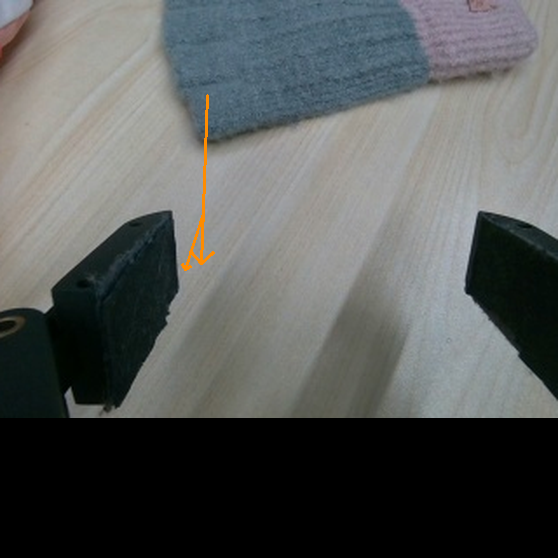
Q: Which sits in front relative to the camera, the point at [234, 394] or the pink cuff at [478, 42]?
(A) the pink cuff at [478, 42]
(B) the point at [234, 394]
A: (B) the point at [234, 394]
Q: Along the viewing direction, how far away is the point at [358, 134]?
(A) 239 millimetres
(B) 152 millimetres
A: (B) 152 millimetres
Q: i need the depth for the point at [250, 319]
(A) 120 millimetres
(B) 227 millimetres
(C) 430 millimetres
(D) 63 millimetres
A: (A) 120 millimetres
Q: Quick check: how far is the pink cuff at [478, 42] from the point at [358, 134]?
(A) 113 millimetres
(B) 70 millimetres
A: (B) 70 millimetres
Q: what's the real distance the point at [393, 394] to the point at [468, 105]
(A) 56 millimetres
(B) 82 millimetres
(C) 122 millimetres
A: (C) 122 millimetres
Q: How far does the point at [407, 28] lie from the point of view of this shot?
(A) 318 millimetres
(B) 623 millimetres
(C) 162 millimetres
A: (C) 162 millimetres
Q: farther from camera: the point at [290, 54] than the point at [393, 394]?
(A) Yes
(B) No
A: (A) Yes
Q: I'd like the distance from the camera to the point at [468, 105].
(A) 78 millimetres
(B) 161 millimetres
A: (B) 161 millimetres
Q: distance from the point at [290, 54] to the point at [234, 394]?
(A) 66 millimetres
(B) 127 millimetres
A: (B) 127 millimetres
